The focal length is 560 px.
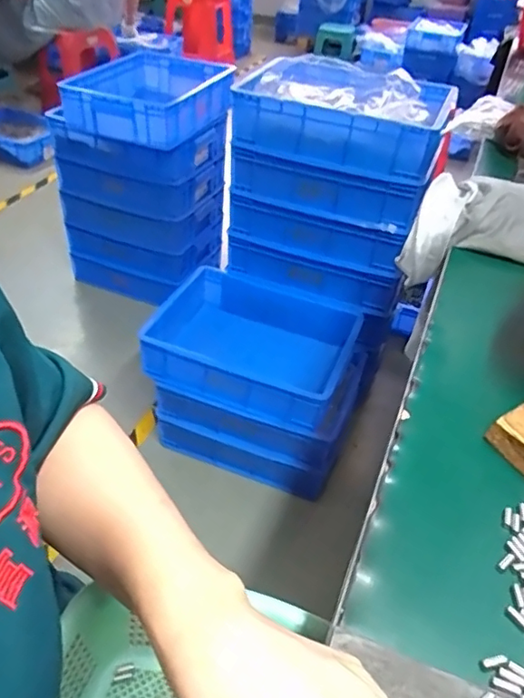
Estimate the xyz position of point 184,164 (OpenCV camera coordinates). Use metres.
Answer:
(-0.190, -0.451, 1.368)

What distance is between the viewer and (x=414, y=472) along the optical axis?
1.276ft

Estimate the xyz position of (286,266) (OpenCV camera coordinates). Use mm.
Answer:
(54, -186, 1257)

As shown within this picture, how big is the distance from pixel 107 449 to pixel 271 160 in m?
0.912

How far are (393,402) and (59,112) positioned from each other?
3.702 ft

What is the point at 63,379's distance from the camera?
13.56 inches

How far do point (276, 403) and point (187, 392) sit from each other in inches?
7.75

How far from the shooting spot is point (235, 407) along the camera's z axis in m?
1.145

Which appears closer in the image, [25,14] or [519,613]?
[519,613]

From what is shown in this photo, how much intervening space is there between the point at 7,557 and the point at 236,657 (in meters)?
0.100

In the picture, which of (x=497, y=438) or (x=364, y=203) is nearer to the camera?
(x=497, y=438)

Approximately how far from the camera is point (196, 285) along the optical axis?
130.2cm

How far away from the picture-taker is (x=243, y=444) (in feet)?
3.937

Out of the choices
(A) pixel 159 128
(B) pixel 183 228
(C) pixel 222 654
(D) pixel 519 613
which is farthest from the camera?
(B) pixel 183 228

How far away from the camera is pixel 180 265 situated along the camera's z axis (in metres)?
1.568

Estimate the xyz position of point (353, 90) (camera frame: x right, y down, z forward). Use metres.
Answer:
(0.193, -0.549, 1.187)

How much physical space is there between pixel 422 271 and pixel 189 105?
0.914 metres

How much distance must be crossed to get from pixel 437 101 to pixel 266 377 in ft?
2.237

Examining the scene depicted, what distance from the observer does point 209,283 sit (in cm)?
130.8

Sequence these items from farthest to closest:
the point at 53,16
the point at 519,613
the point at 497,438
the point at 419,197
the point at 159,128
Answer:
the point at 53,16 → the point at 159,128 → the point at 419,197 → the point at 497,438 → the point at 519,613

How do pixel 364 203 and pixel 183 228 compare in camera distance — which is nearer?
pixel 364 203

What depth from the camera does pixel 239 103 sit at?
1065mm

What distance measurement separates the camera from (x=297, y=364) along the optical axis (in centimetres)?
116.9
